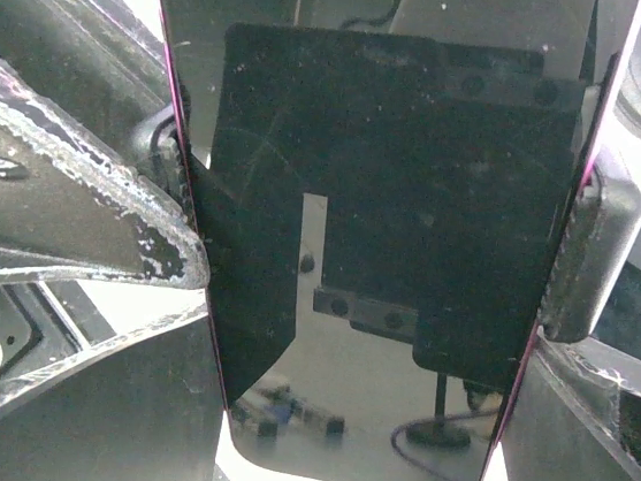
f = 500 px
Find out if the point at (291, 151) is farther than 4.3cm from the camera
Answer in JSON.
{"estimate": true}
Can you tell me whether the point at (37, 73) or the point at (528, 199) is closer to the camera? Answer in JSON.
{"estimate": "point at (528, 199)"}
From where this photo was taken, how far away is the point at (96, 213) in centimetres? Answer in JSON.
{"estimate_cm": 9.2}
Who's closer to the camera, the point at (172, 335) or the point at (38, 441)? Answer in JSON.
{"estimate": "point at (38, 441)"}
Depth of the point at (17, 447) from the viewer in centimetres? Answer in JSON.
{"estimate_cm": 3.3}
What's the distance between the point at (96, 213) and the point at (172, 335) in centimetres? Answer in JSON.
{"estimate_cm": 2.6}
